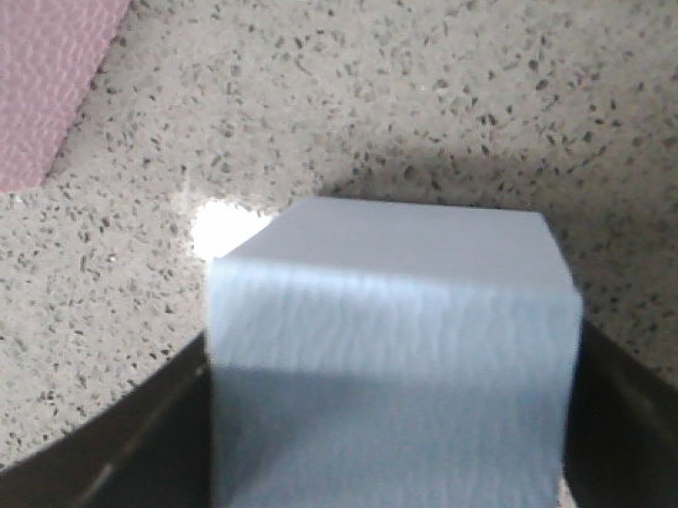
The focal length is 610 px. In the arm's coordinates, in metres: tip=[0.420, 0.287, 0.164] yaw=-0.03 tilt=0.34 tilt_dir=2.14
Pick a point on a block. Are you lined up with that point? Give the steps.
Block: at (389, 336)
Going straight down, the gripper lands at: (407, 364)
Error right in the picture ≈ 0.002 m
Error up in the picture ≈ 0.011 m
Picture right, in the arm's axes = (cos(yaw), sin(yaw)) = (cos(-0.03), sin(-0.03)) = (1.000, -0.030)
Picture up, in the arm's axes = (-sin(yaw), cos(yaw)) = (0.030, 1.000)
Move = error right × picture right + error up × picture up = 0.002 × (1.000, -0.030) + 0.011 × (0.030, 1.000) = (0.002, 0.011) m
New position = tip + move = (0.420, 0.287) + (0.002, 0.011) = (0.422, 0.298) m
Distance to move = √(0.002² + 0.011²) = 0.011 m
Lined up (within 0.02 m)? 0.011 < 0.02, so yes
